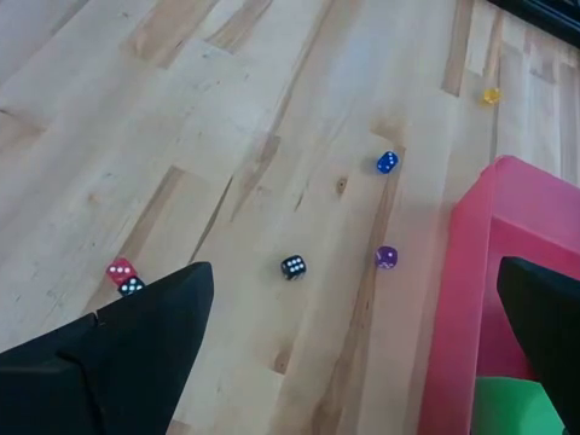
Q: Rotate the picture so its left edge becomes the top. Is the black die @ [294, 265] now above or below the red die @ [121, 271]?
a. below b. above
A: a
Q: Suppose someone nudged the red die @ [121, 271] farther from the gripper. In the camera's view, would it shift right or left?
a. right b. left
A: b
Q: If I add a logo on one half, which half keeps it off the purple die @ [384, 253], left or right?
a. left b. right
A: a
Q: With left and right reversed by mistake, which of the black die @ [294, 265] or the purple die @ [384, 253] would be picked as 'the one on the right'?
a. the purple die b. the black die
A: b
